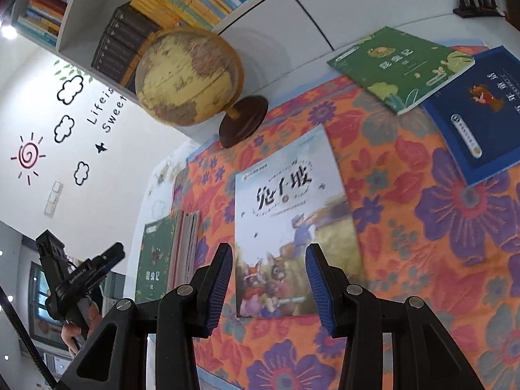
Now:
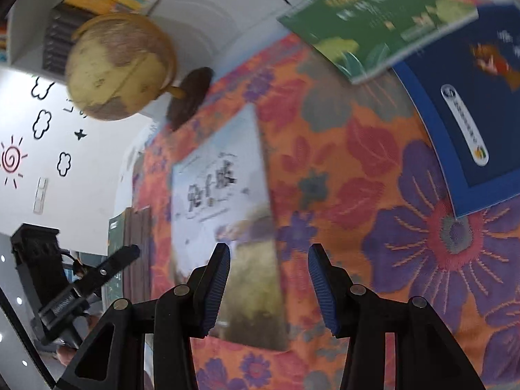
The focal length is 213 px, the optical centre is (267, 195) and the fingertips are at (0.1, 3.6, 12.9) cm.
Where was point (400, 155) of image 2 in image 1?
[431, 157]
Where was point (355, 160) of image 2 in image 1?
[403, 161]
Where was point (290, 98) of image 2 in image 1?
[352, 123]
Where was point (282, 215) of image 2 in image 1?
[355, 201]
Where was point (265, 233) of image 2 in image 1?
[342, 215]
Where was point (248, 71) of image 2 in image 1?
[308, 102]
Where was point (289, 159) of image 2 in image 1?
[357, 163]
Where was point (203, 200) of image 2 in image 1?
[277, 198]
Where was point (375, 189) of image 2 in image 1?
[418, 178]
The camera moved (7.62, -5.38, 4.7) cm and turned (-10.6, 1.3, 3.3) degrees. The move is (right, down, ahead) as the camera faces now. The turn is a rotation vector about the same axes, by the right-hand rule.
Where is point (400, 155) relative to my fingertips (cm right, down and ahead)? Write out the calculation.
Match in image 1: (431, 157)
Lens distortion: too large to triangulate
Depth by eye ≈ 11.2 cm
Right of the camera ≈ 8.3 cm
Down from the camera ≈ -2.5 cm
From the fingertips = (right, down, depth) - fingertips = (8.3, -2.5, 11.2) - (0.1, 3.6, 12.9) = (8.2, -6.1, -1.7) cm
Between the fingers? no
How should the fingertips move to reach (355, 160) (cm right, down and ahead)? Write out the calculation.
Match in image 1: (403, 161)
Lens distortion: too large to triangulate
Depth by eye ≈ 13.3 cm
Right of the camera ≈ 5.9 cm
Down from the camera ≈ -2.4 cm
From the fingertips = (right, down, depth) - fingertips = (5.9, -2.4, 13.3) - (0.1, 3.6, 12.9) = (5.8, -6.0, 0.4) cm
Between the fingers? no
